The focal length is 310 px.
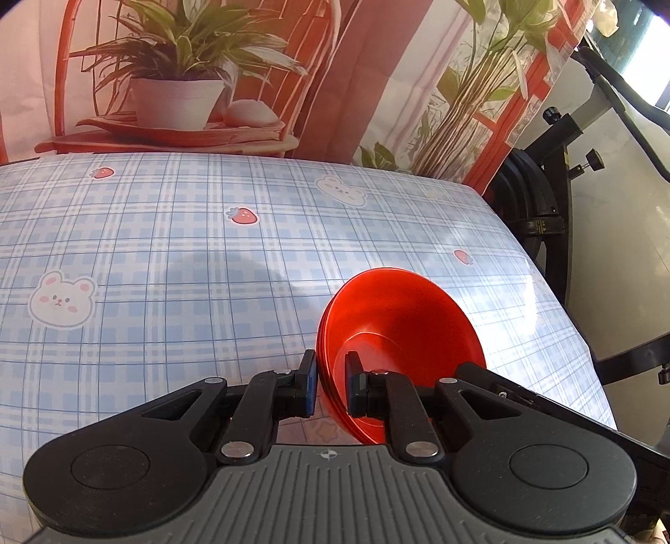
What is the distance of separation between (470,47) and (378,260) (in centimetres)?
41.9

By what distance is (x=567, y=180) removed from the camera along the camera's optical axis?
555 millimetres

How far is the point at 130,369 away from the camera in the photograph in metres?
0.168

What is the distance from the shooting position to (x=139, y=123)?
1.143ft

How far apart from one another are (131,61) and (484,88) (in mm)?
575

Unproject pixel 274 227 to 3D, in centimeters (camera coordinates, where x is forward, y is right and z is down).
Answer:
(28.8, -5.2, -5.1)

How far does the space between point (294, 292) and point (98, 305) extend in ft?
0.512

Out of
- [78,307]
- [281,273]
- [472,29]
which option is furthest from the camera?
[472,29]

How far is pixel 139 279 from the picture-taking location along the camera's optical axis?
209mm

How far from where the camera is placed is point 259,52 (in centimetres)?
33.0

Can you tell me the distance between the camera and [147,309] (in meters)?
0.198

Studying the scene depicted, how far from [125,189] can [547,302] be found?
0.563m

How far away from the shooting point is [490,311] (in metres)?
0.322

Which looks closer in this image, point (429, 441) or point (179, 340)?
point (429, 441)

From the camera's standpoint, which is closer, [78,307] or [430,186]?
[78,307]

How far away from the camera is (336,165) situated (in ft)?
1.339

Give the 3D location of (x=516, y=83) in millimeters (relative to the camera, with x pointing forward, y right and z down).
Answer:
(442, 369, -391)

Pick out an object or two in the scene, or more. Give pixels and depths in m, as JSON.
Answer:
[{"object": "printed backdrop", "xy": [189, 75], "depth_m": 0.320}, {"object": "black exercise machine", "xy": [553, 201], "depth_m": 0.597}, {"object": "blue checked tablecloth", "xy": [168, 260], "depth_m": 0.229}]
